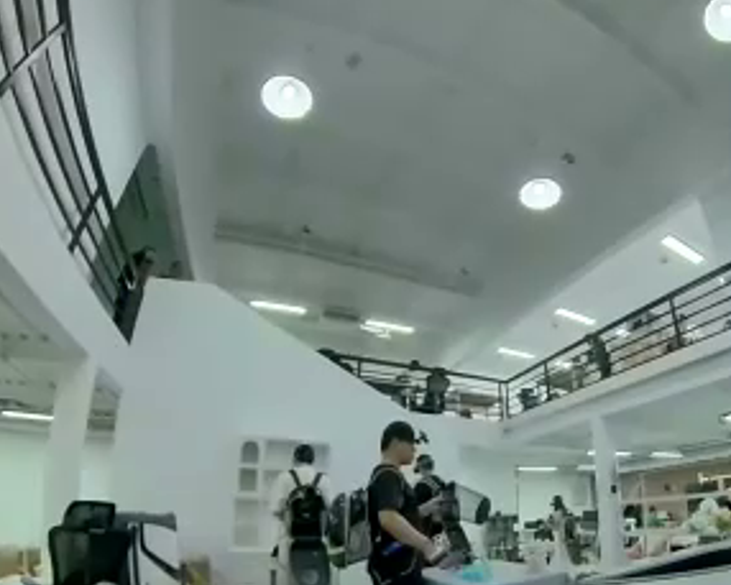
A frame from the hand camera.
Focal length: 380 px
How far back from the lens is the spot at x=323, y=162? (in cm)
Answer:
684.1 cm
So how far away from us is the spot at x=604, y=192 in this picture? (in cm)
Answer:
603.0 cm
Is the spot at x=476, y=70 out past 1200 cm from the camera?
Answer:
no
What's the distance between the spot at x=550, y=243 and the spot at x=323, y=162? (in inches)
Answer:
173.9 in
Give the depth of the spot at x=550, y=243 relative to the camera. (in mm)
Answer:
7300 mm
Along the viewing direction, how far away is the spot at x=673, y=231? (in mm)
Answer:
5748 mm
